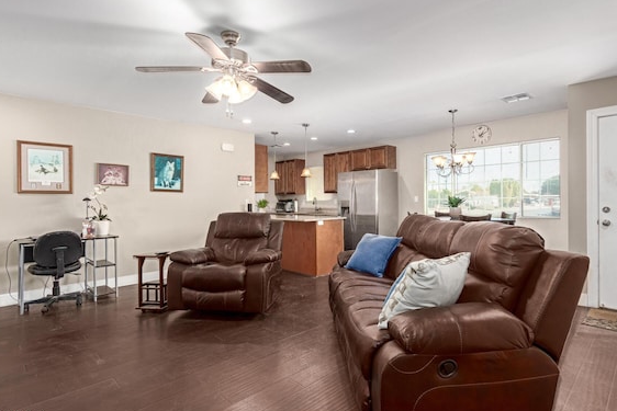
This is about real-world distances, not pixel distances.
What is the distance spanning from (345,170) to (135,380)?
587 centimetres

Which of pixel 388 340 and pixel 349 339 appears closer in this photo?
pixel 388 340

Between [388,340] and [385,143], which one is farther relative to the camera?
[385,143]

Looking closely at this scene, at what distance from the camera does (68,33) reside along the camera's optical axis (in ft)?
8.47

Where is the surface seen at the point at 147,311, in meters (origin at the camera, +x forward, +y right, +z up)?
(3.61, -1.69, -1.12)

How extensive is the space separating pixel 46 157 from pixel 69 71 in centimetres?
152

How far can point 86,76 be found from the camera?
11.3 ft

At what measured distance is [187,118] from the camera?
5210 millimetres

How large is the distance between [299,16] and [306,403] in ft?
8.13

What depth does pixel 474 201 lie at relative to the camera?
5785mm

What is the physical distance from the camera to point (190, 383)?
2.17 m

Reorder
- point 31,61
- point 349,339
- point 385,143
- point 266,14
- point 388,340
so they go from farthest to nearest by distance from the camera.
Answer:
point 385,143, point 31,61, point 266,14, point 349,339, point 388,340

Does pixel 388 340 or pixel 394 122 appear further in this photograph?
pixel 394 122

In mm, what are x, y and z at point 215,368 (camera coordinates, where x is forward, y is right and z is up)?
(2351, -637, -1128)

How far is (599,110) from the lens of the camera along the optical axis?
3.47 metres

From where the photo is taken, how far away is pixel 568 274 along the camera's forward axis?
4.85 ft

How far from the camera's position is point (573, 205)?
3652 mm

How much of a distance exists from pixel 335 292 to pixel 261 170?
4605 mm

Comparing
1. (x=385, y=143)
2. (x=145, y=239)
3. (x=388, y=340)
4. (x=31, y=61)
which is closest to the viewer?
(x=388, y=340)

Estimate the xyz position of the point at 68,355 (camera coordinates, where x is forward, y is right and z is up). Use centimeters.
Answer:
(260, -180, -113)

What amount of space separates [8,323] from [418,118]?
219 inches

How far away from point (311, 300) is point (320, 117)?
2761mm

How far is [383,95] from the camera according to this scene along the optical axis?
4075mm
